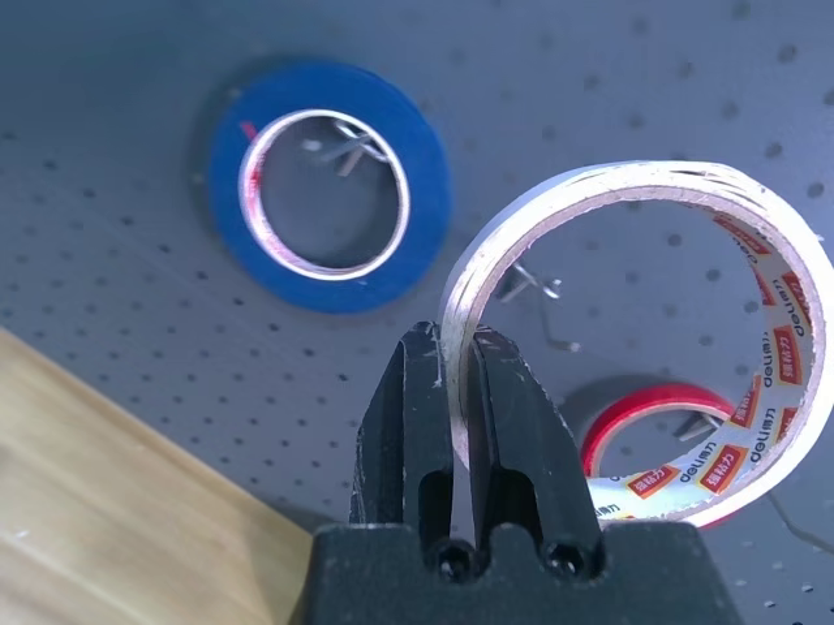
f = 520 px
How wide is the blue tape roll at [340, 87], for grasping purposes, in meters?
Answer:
0.116 meters
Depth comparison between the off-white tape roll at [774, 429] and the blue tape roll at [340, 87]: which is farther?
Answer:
The blue tape roll
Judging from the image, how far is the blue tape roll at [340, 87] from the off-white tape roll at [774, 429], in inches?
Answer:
7.8 inches
